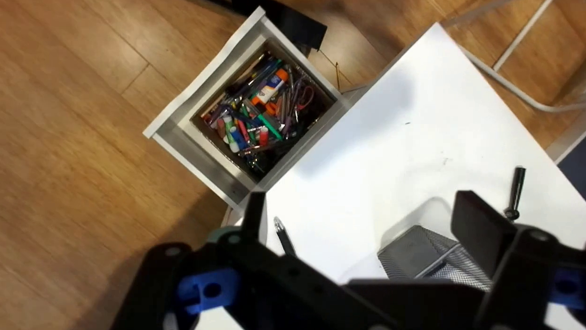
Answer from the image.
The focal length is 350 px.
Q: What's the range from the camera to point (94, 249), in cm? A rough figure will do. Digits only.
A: 115
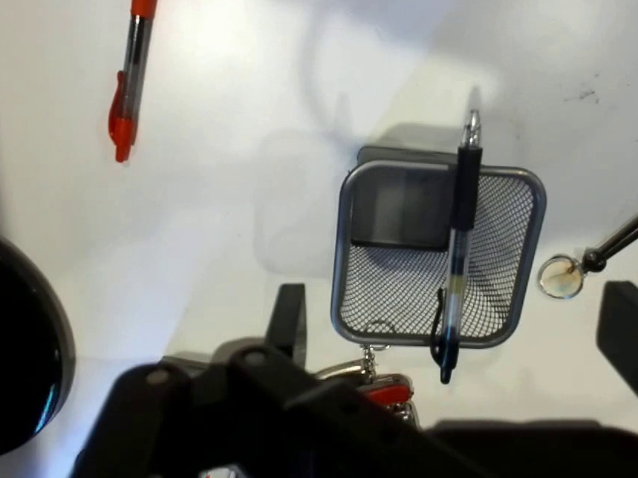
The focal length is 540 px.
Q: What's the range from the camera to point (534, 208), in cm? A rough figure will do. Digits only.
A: 25
